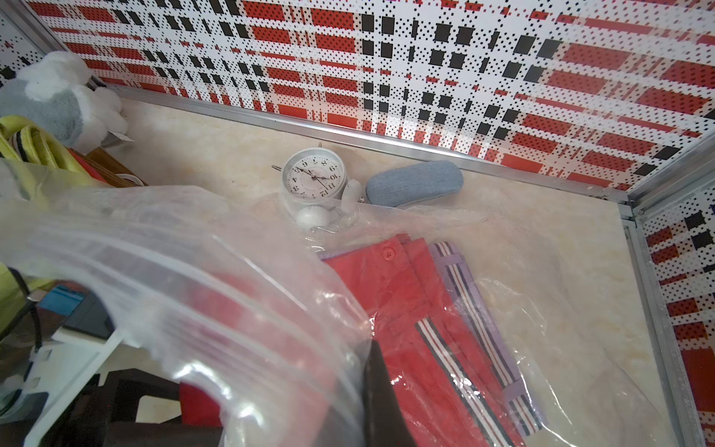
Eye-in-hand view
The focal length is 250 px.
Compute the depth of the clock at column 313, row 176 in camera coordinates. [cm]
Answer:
40.8 cm.
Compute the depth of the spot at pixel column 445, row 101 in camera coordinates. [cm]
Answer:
43.9 cm.
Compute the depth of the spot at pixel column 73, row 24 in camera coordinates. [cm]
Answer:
50.5 cm.
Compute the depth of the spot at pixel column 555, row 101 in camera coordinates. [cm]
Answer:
38.2 cm.
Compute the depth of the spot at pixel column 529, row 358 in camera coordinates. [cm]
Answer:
31.5 cm.
